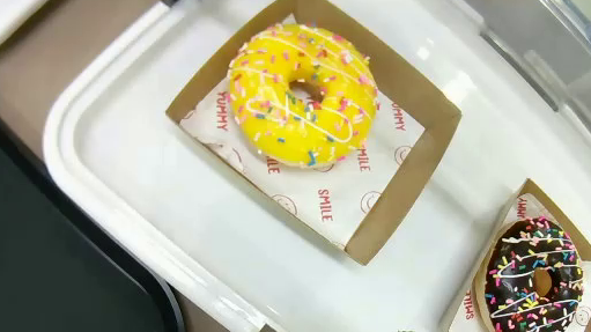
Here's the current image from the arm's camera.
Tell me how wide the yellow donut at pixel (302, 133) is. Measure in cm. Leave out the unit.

8.8

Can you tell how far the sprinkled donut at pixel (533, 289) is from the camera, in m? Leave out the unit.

0.247

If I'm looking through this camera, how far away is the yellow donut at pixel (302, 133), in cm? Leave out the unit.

23.0

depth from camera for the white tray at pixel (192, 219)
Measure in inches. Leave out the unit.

9.4

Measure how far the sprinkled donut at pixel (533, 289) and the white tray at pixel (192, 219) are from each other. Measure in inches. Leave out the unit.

8.8

